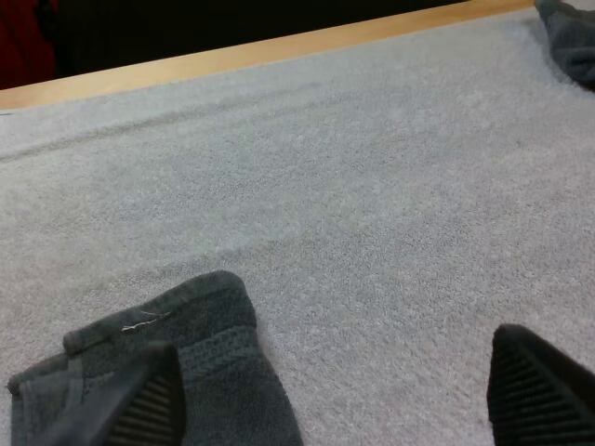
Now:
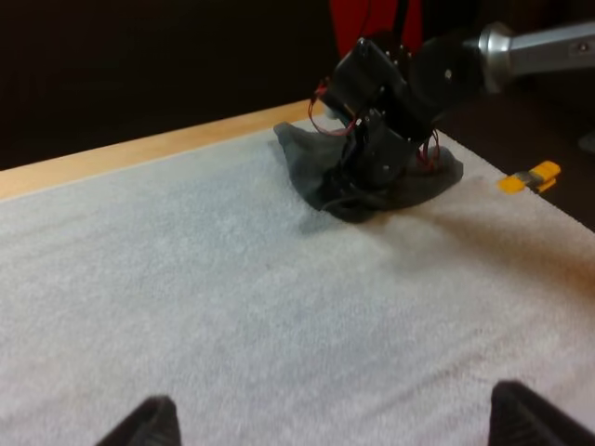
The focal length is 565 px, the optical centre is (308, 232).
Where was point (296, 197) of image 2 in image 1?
[557, 77]
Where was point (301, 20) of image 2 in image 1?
out of view
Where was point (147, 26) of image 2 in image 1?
out of view
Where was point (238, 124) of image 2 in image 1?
[490, 4]
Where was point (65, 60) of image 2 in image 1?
out of view
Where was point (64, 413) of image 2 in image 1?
[289, 255]
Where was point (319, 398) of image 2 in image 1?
[579, 286]
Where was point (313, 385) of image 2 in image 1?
[572, 271]
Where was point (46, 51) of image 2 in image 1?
out of view
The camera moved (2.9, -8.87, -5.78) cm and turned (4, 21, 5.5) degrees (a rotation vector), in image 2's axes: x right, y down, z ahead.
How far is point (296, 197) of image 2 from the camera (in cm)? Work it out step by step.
In image 1: (557, 77)
Lens distortion: small
Corrected for the turn = (557, 77) rotated by (-4, -21, -5.5) degrees = (321, 118)
Shift in y = 118 - 197 = -79 px
Pixels from centre = 118 - 232 = -114 px
Depth = (focal length * move down - pixels from centre * move ahead) / shift = (565 * (-8.87) - (-114) * (-5.78)) / (-79) = (-5011.55 - 658.92) / (-79) = -5670.47 / (-79) = 71.8 cm
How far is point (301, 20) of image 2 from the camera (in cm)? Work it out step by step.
In image 1: out of view, so can't triangulate
Depth by eye: about 109.1 cm
